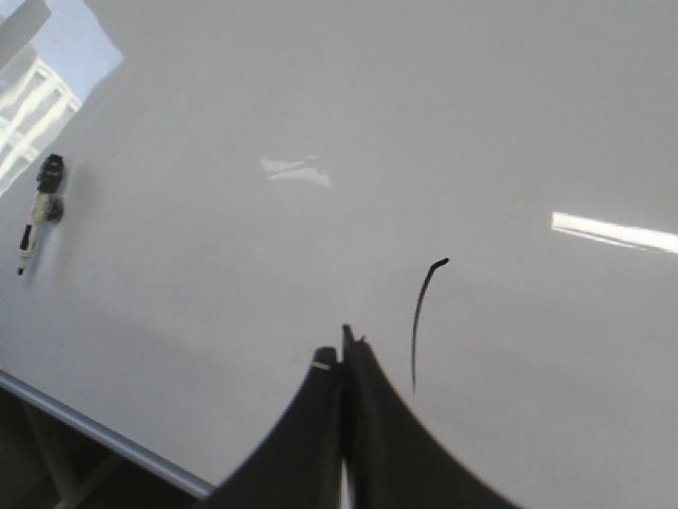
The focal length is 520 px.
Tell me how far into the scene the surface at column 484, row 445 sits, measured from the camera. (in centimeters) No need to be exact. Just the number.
39
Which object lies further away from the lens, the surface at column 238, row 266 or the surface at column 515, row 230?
surface at column 238, row 266
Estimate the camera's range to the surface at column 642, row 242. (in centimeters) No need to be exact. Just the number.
35
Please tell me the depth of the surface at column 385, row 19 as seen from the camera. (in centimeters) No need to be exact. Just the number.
44
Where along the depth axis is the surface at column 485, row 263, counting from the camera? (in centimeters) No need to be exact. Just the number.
39
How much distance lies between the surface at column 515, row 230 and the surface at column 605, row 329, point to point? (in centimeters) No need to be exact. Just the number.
9
